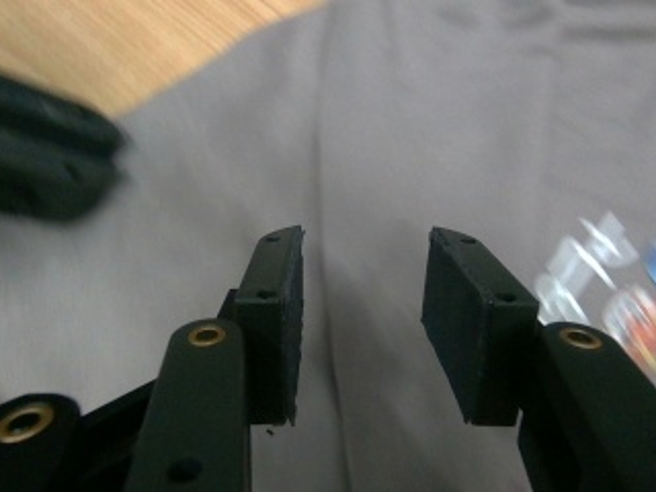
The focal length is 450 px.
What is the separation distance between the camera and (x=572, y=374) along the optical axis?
0.060 meters

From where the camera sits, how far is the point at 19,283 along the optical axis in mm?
128

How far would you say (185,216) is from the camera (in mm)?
142

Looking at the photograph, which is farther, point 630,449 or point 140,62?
point 140,62

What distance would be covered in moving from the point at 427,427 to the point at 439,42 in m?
0.155

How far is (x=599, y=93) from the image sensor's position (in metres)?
0.176

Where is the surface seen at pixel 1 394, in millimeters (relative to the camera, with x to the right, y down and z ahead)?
(-69, 31, 92)

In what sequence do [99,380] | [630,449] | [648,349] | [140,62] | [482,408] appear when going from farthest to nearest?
1. [140,62]
2. [648,349]
3. [99,380]
4. [482,408]
5. [630,449]

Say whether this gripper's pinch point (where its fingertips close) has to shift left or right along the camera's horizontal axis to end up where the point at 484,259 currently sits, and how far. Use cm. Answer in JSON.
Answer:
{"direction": "right", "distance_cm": 2.2}

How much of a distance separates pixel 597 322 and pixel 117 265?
14.4 centimetres

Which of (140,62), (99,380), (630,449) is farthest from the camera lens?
(140,62)

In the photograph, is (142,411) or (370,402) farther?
(370,402)

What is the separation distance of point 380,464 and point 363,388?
15 millimetres

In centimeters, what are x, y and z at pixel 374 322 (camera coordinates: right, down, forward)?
(1.1, 1.8, 10.5)

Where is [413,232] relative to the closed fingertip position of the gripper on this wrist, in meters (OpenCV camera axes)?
(0.017, -0.010, 0.015)

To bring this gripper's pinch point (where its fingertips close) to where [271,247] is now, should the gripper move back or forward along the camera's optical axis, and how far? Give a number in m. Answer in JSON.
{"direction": "back", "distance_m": 0.020}

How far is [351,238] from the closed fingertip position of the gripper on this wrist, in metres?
0.013

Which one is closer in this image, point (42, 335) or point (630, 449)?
point (630, 449)

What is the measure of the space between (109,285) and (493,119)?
14.3 cm

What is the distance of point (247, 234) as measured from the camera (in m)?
0.134

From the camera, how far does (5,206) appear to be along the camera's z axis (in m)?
0.116

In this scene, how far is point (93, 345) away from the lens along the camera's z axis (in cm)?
10.0

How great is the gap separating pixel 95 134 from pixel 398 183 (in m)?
0.094

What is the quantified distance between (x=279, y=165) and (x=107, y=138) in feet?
0.175

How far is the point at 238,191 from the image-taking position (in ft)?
0.481

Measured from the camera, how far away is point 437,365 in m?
0.100

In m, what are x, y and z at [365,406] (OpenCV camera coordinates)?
(0.008, 0.035, 0.097)
